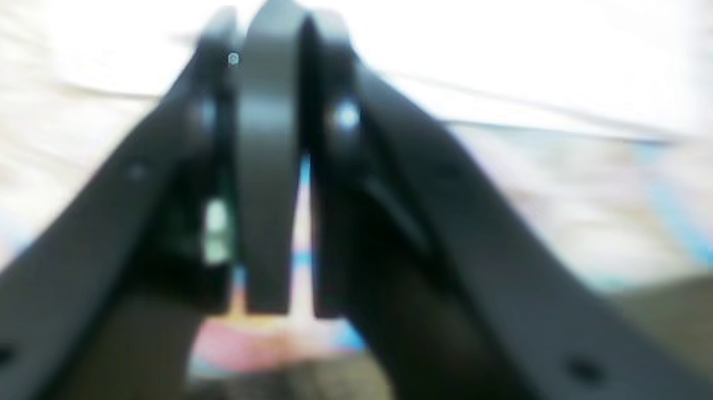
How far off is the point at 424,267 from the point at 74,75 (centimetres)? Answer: Roughly 15.3 centimeters.
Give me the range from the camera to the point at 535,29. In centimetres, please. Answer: Depth: 18.9 centimeters.
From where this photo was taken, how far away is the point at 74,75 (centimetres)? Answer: Close to 19.6 centimeters.
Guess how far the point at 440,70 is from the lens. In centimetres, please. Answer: Roughly 19.0 centimeters.
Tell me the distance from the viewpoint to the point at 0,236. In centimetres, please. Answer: It's roughly 19.9 centimeters from the lens.
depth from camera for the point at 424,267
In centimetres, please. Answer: Approximately 7.7 centimeters.
